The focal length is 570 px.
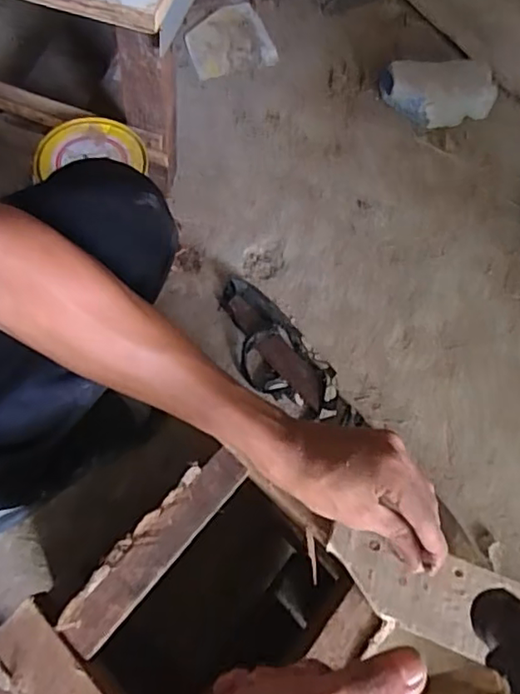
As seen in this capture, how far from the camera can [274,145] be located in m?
0.96

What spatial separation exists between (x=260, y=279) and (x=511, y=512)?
449 millimetres

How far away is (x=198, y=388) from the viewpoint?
1.268 feet

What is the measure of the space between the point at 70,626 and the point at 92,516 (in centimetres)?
28.2

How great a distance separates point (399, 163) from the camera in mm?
970

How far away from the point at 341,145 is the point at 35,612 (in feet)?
2.71

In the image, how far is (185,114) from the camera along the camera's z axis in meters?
0.99

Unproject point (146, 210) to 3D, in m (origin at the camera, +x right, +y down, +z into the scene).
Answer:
(-0.081, -0.099, 0.388)

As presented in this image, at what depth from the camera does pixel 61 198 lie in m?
0.38

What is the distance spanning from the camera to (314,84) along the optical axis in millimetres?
998

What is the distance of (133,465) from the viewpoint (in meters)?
0.75

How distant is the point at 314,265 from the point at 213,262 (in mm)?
160

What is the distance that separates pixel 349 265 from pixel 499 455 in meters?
0.33

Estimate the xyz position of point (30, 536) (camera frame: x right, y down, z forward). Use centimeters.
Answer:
(-27.2, 21.1, 70.5)

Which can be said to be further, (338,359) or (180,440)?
(338,359)

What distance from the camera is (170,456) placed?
0.75m

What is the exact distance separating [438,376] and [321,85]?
21.90 inches

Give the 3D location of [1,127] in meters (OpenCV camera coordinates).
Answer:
(-0.413, -0.350, 0.821)

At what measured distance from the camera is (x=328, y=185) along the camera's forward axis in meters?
0.93
